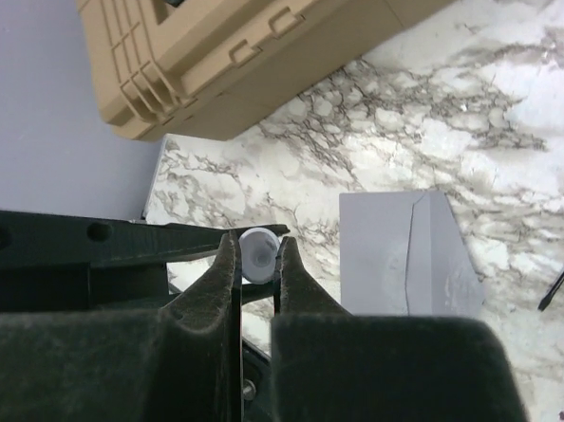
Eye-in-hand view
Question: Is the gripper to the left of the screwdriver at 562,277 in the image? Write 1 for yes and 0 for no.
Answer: 1

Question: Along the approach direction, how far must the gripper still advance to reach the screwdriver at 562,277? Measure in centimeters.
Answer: 8.7

